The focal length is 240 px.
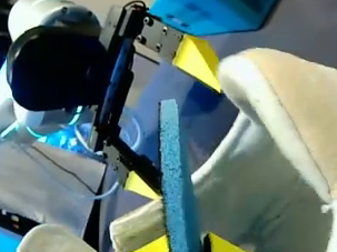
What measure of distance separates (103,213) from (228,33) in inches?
26.02

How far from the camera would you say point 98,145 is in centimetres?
20.8

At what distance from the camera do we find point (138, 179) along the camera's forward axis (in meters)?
0.174

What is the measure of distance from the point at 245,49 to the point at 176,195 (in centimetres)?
29.4

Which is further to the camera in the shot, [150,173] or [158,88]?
[158,88]

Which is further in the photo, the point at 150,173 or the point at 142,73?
the point at 142,73

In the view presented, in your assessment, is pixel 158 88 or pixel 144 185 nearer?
pixel 144 185

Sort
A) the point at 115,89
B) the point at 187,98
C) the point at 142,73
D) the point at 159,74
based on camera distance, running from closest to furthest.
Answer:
the point at 115,89 → the point at 187,98 → the point at 159,74 → the point at 142,73

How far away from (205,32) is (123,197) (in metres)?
0.440

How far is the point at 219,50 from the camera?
0.400m

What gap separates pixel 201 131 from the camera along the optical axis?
1.096ft

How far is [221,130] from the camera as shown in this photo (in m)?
0.286

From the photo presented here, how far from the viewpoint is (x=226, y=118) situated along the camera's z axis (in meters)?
0.289

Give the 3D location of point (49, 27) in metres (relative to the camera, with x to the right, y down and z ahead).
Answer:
(-0.094, -0.079, 0.156)

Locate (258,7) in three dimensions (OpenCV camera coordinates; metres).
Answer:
(0.123, -0.173, 0.286)

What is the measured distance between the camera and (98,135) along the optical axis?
205 mm

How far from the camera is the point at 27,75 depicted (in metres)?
0.150

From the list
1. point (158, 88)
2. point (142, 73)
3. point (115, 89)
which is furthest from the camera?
point (142, 73)

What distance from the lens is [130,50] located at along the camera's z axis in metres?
0.187

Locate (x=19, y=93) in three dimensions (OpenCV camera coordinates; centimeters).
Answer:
(-11.4, -2.7, 15.2)

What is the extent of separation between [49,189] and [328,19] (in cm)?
95.1

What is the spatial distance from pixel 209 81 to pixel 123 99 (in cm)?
10.6

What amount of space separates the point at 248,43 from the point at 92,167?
824mm
